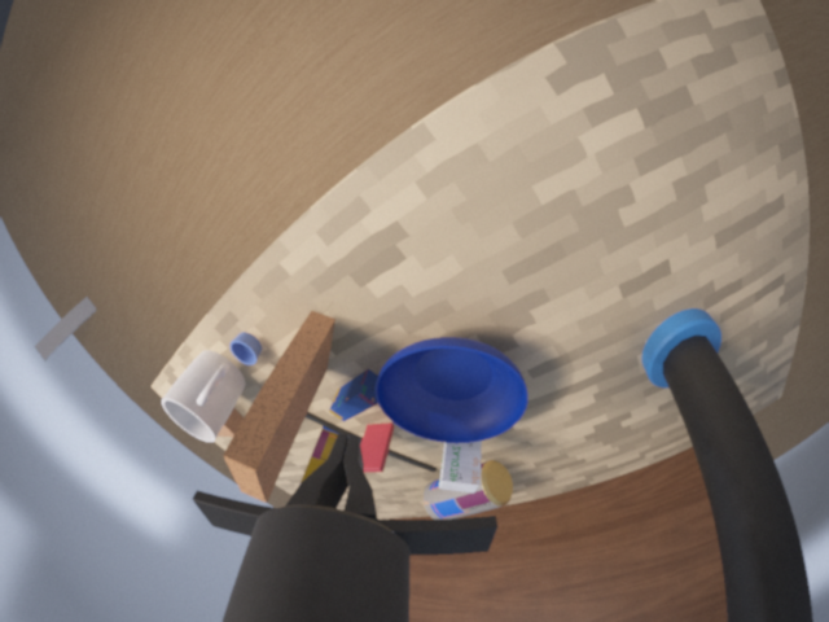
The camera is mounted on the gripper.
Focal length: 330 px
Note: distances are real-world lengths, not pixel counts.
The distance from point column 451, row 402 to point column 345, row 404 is 11.0 cm.
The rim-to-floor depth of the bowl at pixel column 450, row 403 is 3.4 cm.
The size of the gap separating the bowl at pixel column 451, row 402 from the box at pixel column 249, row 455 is 5.4 cm.
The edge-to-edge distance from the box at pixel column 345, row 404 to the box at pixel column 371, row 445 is 5.1 cm.
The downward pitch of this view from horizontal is 53 deg.
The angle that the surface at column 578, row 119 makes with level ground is 0 deg.
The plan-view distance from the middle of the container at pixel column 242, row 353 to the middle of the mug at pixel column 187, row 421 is 10.2 cm.
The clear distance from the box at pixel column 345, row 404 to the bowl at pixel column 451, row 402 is 0.5 cm.
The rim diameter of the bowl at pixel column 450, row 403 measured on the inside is 13.4 cm.
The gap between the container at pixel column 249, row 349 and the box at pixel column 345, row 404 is 9.7 cm.
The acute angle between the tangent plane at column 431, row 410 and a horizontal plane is 35 deg.
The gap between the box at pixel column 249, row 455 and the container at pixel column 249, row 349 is 5.5 cm.
